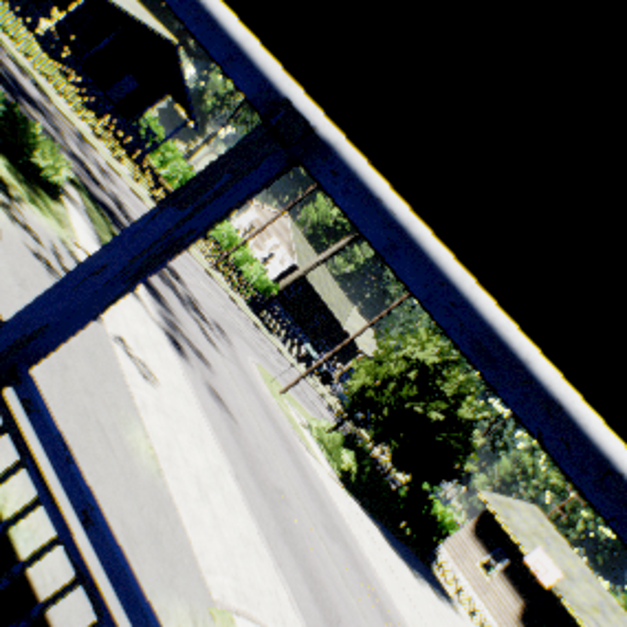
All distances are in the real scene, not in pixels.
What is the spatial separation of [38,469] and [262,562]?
9.48 metres

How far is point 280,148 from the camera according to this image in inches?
167

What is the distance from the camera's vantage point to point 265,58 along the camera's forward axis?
4.63 meters

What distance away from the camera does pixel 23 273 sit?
1214cm

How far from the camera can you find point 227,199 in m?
4.30

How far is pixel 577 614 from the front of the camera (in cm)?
3271

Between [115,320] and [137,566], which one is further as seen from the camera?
[115,320]

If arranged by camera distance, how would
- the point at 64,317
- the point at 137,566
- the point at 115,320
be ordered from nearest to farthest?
the point at 64,317 < the point at 137,566 < the point at 115,320

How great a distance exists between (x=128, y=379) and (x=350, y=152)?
10.0m

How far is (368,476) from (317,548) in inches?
590

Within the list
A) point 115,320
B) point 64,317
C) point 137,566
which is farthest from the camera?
point 115,320

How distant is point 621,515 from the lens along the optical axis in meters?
3.26

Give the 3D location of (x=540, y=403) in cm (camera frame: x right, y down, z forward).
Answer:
(114, 45, 351)

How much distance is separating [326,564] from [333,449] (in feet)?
39.5

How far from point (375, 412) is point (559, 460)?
89.2ft

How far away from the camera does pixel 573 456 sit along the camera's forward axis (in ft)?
11.1

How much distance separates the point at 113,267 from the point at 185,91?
45.1 meters

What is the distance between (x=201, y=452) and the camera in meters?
14.0

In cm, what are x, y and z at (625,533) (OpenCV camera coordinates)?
(144, 101, 323)

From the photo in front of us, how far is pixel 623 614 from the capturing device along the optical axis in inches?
1455

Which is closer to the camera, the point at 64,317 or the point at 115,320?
the point at 64,317

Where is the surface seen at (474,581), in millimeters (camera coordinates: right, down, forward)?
(8452, 14065, 36796)
